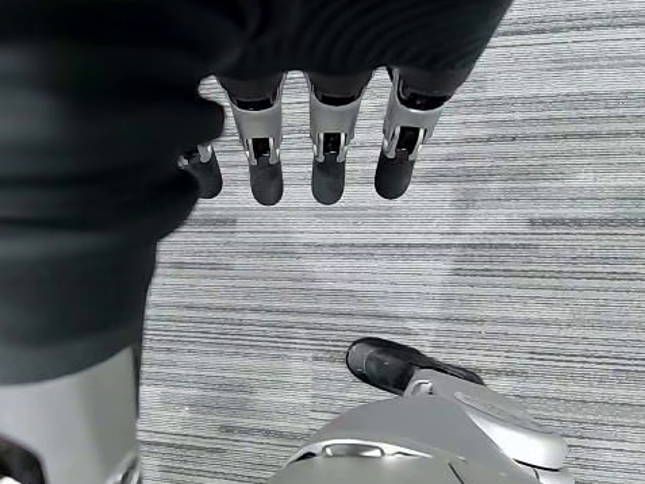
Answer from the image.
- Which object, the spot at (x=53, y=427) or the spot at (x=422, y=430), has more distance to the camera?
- the spot at (x=422, y=430)
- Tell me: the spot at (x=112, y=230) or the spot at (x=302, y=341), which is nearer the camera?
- the spot at (x=112, y=230)
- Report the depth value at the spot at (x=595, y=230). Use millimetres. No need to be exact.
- 552 millimeters
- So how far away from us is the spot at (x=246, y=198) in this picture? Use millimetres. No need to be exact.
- 630 millimeters
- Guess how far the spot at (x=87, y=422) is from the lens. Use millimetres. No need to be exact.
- 58 millimeters
